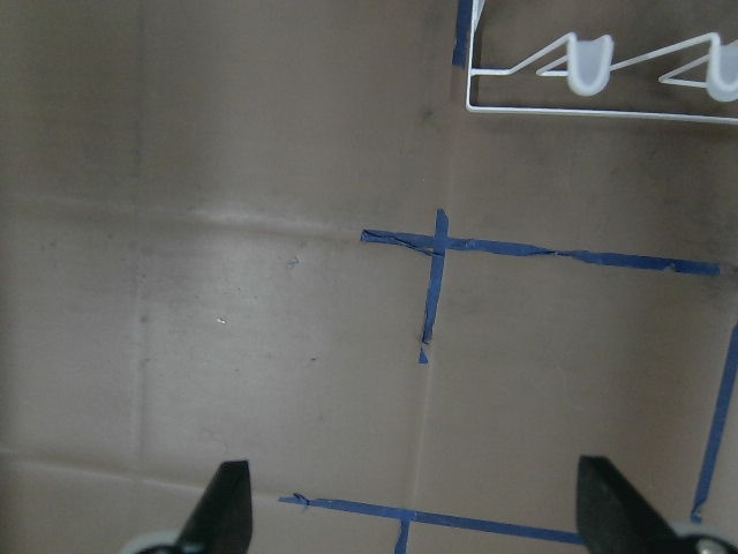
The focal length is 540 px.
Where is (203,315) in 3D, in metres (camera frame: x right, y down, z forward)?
(-0.143, 0.033, 0.458)

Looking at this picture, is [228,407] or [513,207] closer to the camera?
[513,207]

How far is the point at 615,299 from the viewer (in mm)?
423

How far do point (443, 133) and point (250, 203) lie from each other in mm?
164

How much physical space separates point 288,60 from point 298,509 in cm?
38.1

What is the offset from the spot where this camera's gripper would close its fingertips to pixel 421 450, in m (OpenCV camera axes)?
(0.031, 0.091, 0.299)

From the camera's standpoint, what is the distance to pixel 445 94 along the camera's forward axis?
411 mm

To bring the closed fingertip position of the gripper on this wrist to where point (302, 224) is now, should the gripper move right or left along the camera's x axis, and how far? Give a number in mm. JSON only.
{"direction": "left", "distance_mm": 68}

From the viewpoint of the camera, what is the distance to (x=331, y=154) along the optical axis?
42.6 cm

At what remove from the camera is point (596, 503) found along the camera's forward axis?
5.26 inches

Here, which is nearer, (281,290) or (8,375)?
(281,290)

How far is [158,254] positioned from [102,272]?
54 millimetres

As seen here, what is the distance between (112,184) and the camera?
0.447 metres

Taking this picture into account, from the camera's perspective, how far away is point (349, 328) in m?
0.448

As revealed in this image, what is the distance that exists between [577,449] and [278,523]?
0.883ft

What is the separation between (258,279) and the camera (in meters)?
0.448

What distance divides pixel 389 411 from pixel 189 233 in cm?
22.5

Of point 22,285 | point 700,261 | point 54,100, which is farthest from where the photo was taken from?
point 22,285

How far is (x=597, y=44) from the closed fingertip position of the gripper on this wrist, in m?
0.214

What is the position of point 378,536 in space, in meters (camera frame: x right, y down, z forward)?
(0.006, 0.230, 0.476)

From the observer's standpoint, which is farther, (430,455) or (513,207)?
(430,455)

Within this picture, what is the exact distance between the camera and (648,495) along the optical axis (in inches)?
17.56

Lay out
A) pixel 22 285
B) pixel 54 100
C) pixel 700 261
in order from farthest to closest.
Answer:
pixel 22 285, pixel 54 100, pixel 700 261

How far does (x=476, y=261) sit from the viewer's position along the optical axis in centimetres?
42.9

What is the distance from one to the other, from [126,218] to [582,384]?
1.320ft

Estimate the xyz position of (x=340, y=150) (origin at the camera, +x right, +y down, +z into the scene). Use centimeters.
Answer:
(-2.4, -10.0, 42.5)

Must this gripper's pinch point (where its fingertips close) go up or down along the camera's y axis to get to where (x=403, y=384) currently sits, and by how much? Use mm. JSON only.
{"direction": "down", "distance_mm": 33}
